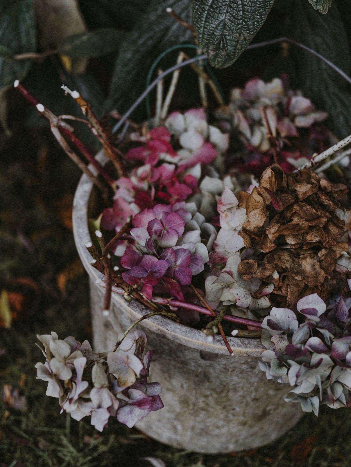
1. Estimate the camera's range to the spot at (x=346, y=374). (Unit: inches) Return JSON.
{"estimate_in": 21.2}
2. camera to the cut branch at (x=97, y=130) longer than camera to the fallen hydrangea head at (x=99, y=379)? Return JSON.
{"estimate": true}
3. Straight-line distance, the spot at (x=25, y=39) to the cut branch at (x=97, y=130), in inches? Return JSON.
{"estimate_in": 9.5}
